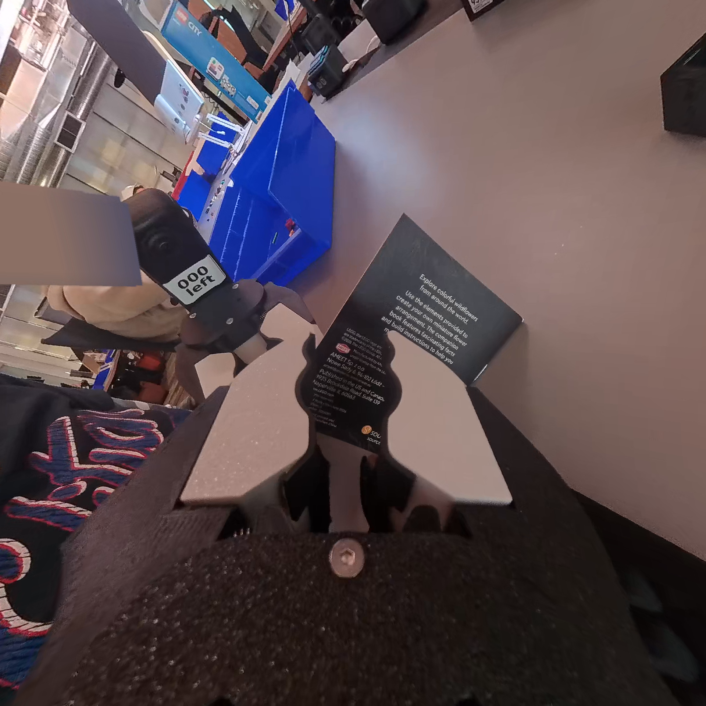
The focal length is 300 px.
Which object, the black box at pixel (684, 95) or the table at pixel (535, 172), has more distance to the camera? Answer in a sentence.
Depth comparison of the black box at pixel (684, 95) and the table at pixel (535, 172): the farther is the table.
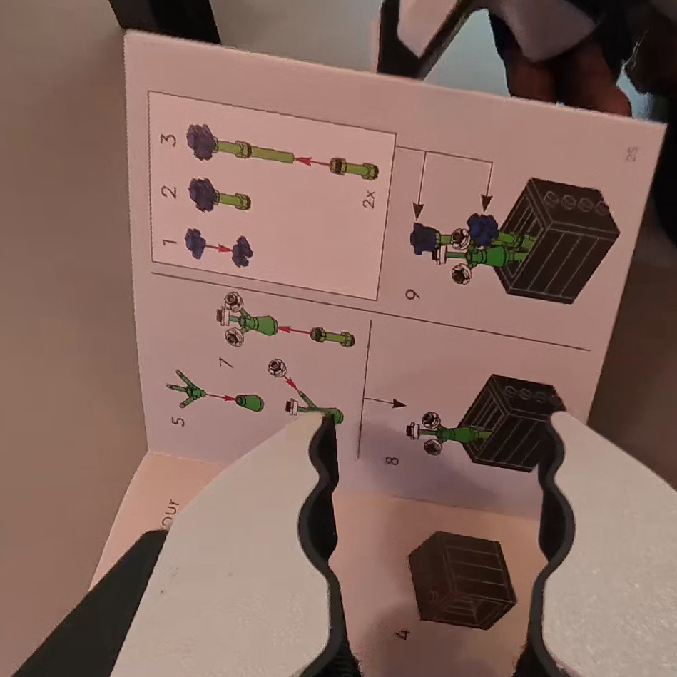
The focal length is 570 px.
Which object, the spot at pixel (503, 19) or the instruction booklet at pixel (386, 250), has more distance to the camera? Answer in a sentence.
Depth comparison of the spot at pixel (503, 19) and the instruction booklet at pixel (386, 250): the farther is the spot at pixel (503, 19).
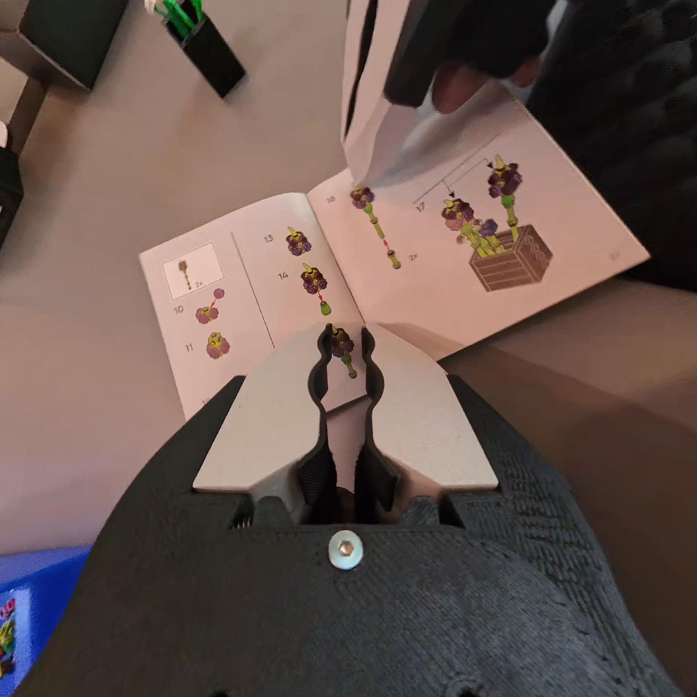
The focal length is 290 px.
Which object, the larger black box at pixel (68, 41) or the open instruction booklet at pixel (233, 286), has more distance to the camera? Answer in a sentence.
Depth comparison of the larger black box at pixel (68, 41) and the open instruction booklet at pixel (233, 286): the farther is the larger black box.
